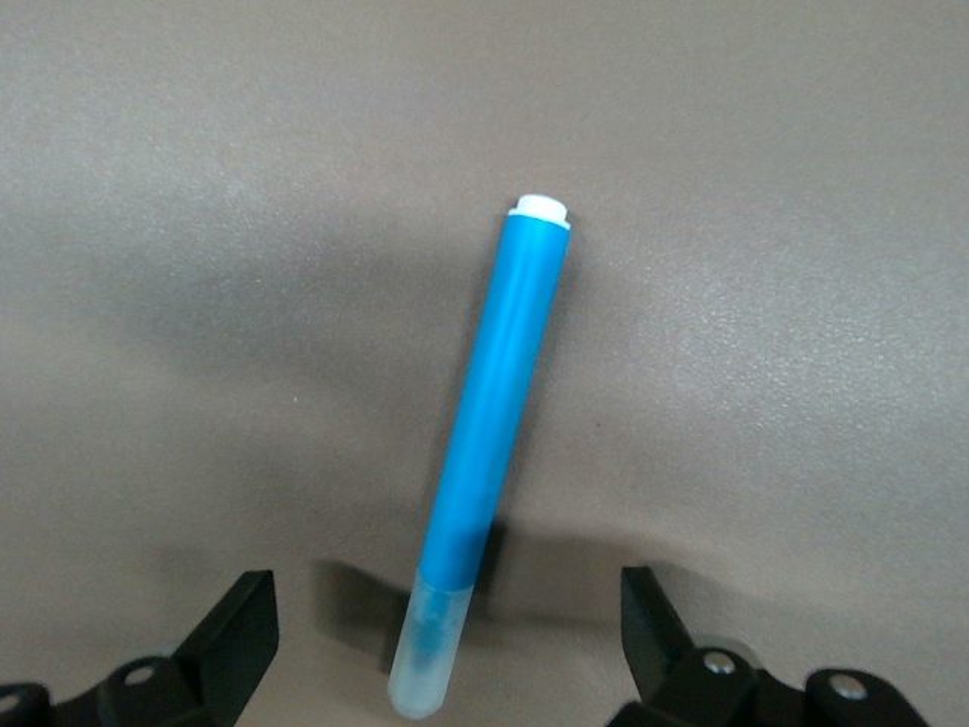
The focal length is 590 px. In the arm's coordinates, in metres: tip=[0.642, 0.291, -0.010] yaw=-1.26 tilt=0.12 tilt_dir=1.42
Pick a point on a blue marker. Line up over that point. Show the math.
Blue marker: pixel (530, 261)
Spot straight below the gripper: (449, 579)
Error right in the picture ≈ 0.024 m
Error up in the picture ≈ 0.085 m
Picture right, in the arm's axes = (cos(yaw), sin(yaw)) = (cos(-1.26), sin(-1.26)) = (0.306, -0.952)
Picture up, in the arm's axes = (-sin(yaw), cos(yaw)) = (0.952, 0.306)
Move = error right * picture right + error up * picture up = 0.024 * (0.306, -0.952) + 0.085 * (0.952, 0.306) = (0.088, 0.003) m
New position = tip + move = (0.642, 0.291) + (0.088, 0.003) = (0.730, 0.294) m
Length of the move = sqrt(0.088^2 + 0.003^2) = 0.088 m
Lined up already (within 0.02 m)? 0.088 >= 0.02, so no
